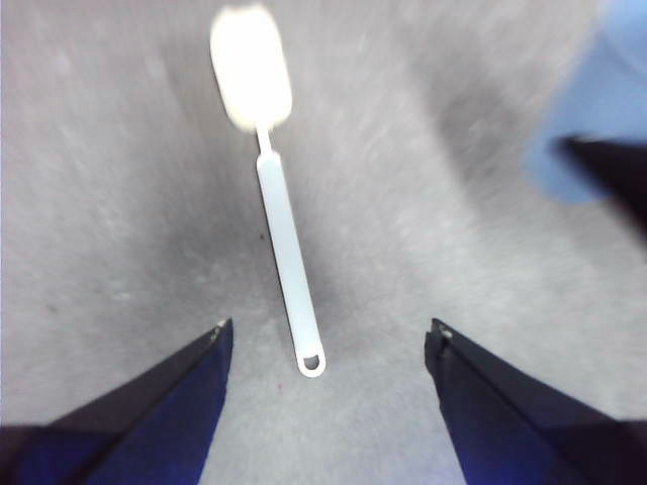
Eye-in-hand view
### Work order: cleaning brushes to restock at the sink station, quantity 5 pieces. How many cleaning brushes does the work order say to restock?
The work order says to restock 5 pieces.

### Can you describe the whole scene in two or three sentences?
A pale brush-like tool with a thick, soft-looking head and a slim handle lies on a grey surface. A blurry blue object with a dark part in front of it is at the upper right. Two dark gripper fingers reach in from the bottom corners.

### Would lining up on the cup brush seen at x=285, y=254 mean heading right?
No

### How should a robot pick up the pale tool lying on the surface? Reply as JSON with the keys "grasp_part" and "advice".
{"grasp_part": "handle", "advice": "Close the fingers across the narrow handle and avoid squeezing the soft head."}

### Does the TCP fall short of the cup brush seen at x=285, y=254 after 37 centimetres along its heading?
No

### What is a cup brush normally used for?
It is normally used for scrubbing the inside of cups, glasses and bottles.

